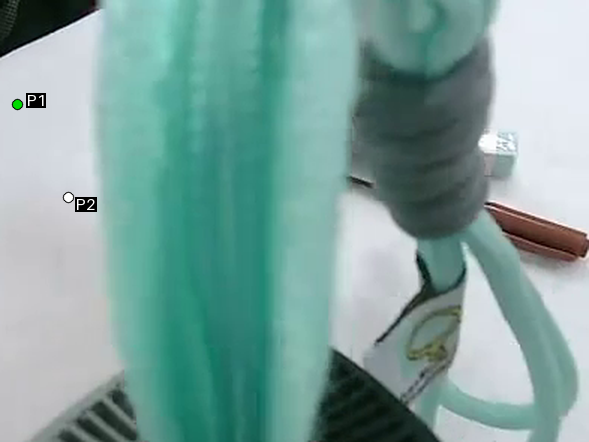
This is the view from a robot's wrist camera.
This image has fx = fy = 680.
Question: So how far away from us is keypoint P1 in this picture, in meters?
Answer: 0.376 meters.

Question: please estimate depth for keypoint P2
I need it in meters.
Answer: 0.328 meters.

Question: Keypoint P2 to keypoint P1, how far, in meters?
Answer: 0.086 meters.

